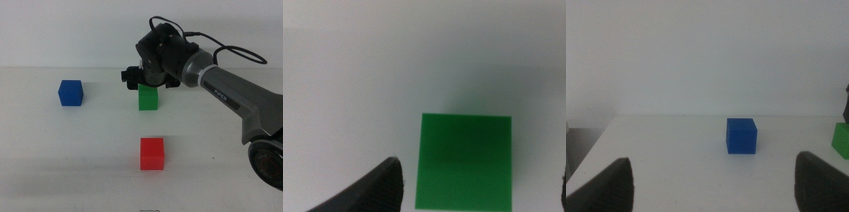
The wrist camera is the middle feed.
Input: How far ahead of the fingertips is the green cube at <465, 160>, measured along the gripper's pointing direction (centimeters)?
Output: 2 centimeters
